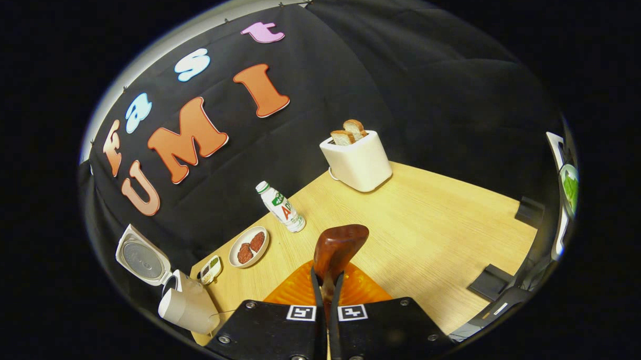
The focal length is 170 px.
What is the distance between the wooden spoon seen at column 338, row 246 and the green dish seen at column 211, row 269, measured point to point? (in metres) Round it. Leave out the unit. Answer: 0.71
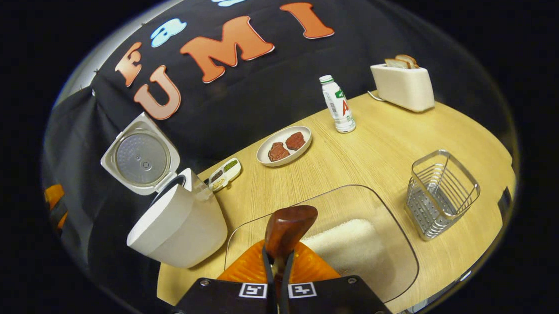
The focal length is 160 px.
What is the distance between the cooker seen at column 175, row 226 and the bottle seen at column 337, row 104, measured point to point? (in metres) Round it. Leave out the unit. Answer: 0.48
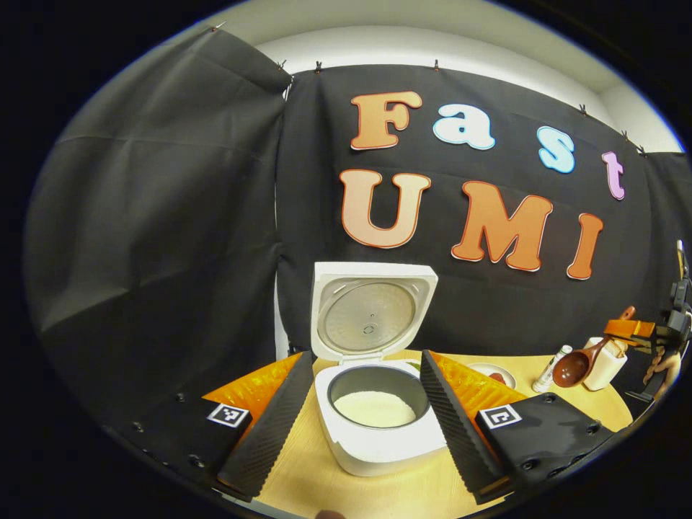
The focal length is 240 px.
What is the distance between the surface at column 235, row 364 and the surface at column 409, row 251, measured point to point? (in metres) Round it. Leave out the unit. Answer: 0.83
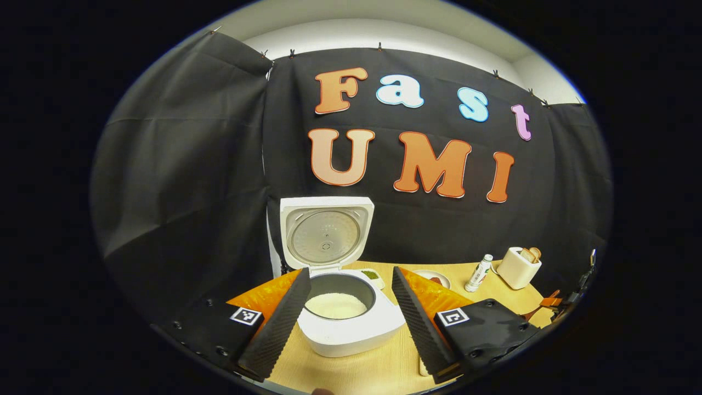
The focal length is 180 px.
What is the distance between the surface at column 435, row 242 and the bottle seen at column 479, row 273, measured point to point? (in metres) Round it. Leave out the unit. Answer: 0.29
